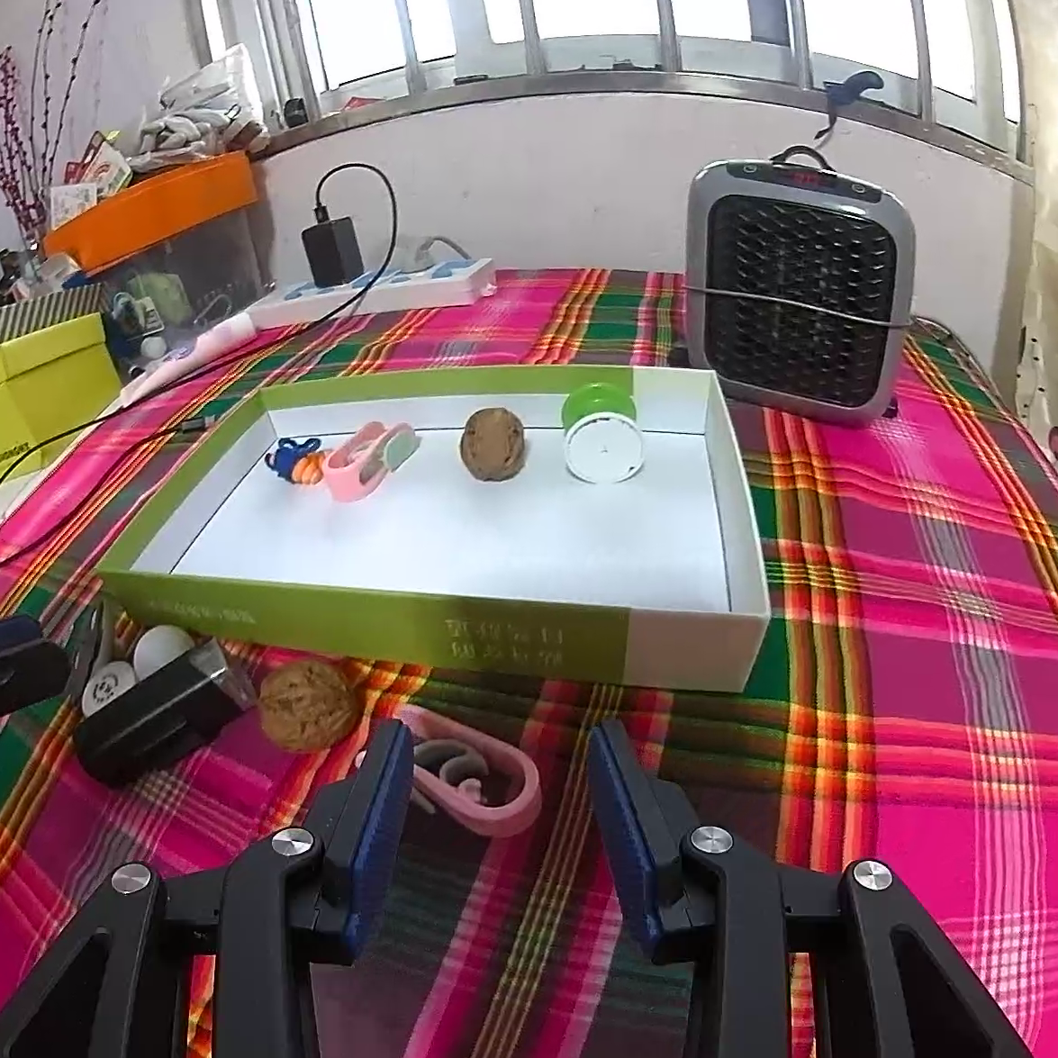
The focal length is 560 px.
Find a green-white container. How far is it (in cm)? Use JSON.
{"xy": [603, 434], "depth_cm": 20.9}
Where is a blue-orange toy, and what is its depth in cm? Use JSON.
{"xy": [296, 461], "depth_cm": 25.0}
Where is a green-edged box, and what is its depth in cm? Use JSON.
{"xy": [408, 622], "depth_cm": 15.8}
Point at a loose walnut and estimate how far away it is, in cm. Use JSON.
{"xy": [308, 707], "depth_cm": 14.8}
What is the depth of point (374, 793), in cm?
9.1
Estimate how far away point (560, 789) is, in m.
0.144
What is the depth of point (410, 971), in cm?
11.4
